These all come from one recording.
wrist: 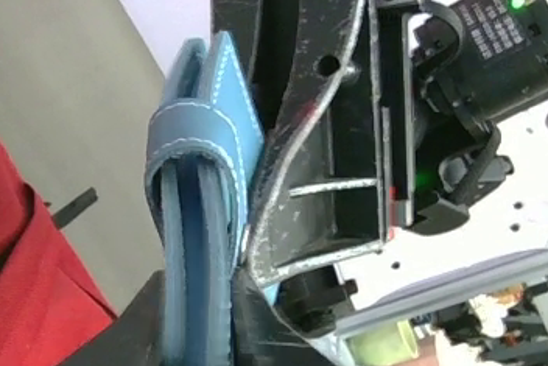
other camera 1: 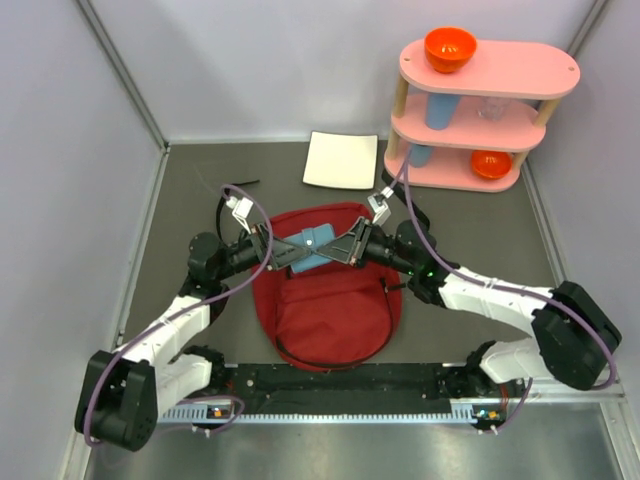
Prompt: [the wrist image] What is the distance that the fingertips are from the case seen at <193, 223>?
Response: 3.7 cm

